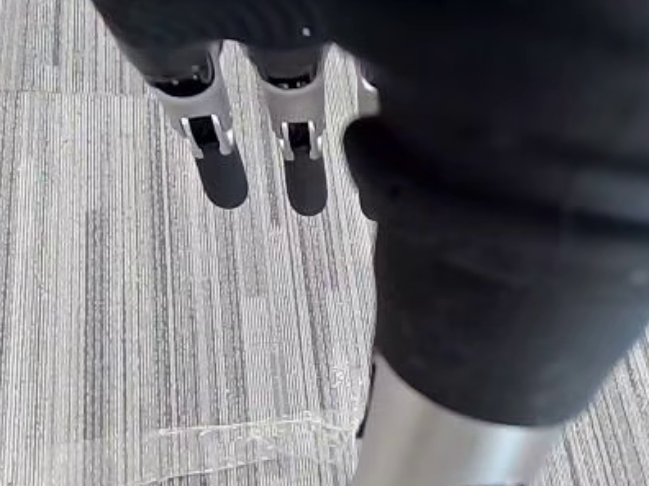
The range from the camera to the grey carpet at 23,303 is 579mm.
The depth of pixel 361,369 minus the depth of pixel 577,387 comes out to 558mm.
Between pixel 148,179 and pixel 625,184, the nearer to the camera turns out to be pixel 625,184.
Measured in 3D, the distance from the grey carpet at 23,303 to pixel 526,390 is 634mm.
Looking at pixel 526,390 and pixel 228,175, the one further back is pixel 228,175.
The actual distance between pixel 577,387 and pixel 625,184 is close to 27mm.
The image puts pixel 200,200 at a depth of 664mm.
